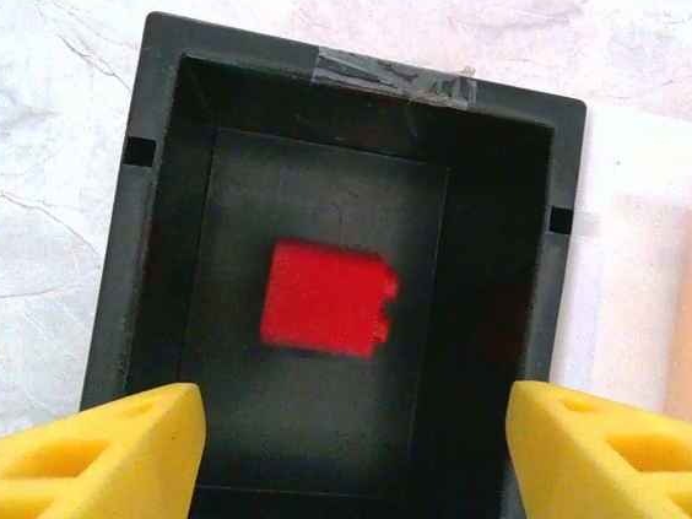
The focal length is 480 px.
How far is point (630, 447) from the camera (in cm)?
7.0
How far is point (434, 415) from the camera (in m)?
0.184
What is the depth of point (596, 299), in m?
0.135
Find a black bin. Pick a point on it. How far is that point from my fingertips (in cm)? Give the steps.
Where the fingertips would meet: at (355, 408), depth ≈ 9.3 cm
Black bin: at (264, 139), depth ≈ 19.4 cm
Ahead = object depth − fingertip depth = 19.4 − 9.3 = 10.1 cm
Right of the fingertips ≈ -3.6 cm
Down from the fingertips ≈ -7.0 cm
Distance = √(ahead² + right² + down²) = √(10.1² + (-3.6)² + (-7.0)²) = 12.8 cm
